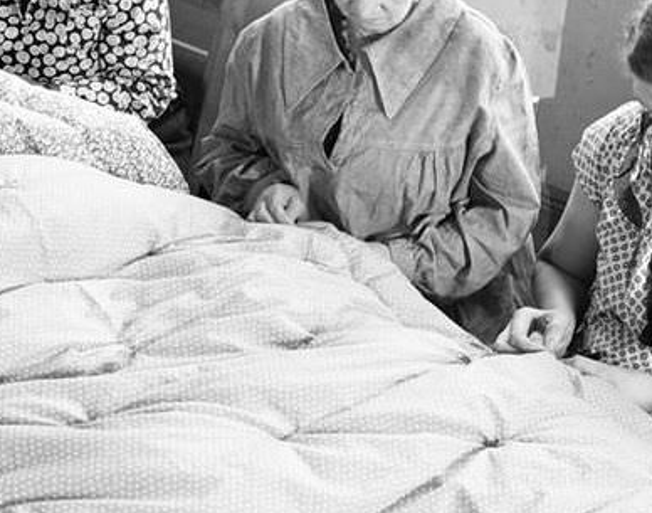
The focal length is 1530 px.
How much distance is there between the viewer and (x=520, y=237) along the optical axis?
101 inches

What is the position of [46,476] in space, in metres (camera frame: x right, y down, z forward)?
(-0.32, 0.25, 1.76)

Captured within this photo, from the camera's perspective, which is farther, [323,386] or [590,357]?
[590,357]

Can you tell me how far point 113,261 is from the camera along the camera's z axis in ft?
7.34

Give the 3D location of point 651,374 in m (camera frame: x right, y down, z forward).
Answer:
(0.49, 0.18, 2.30)

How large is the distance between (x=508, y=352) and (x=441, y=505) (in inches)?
18.7

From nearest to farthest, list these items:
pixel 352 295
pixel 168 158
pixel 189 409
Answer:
pixel 189 409 < pixel 352 295 < pixel 168 158

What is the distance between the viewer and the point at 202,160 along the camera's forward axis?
278 cm

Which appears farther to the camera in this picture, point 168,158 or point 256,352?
point 168,158

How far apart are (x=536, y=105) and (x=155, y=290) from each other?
1.80 m

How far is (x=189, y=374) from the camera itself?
1986 mm

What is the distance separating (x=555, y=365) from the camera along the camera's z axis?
2135mm

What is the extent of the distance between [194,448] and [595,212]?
36.4 inches

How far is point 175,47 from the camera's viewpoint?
406cm

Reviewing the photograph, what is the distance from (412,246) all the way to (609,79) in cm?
120

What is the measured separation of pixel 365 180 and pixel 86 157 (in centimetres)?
47

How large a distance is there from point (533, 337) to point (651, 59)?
500mm

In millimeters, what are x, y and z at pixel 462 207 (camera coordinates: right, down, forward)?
(232, -83, 2594)

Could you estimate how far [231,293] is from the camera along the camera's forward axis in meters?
2.16

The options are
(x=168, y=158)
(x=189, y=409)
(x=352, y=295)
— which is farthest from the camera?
(x=168, y=158)

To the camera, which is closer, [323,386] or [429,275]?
[323,386]

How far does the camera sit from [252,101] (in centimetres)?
269

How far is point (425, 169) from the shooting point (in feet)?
8.43
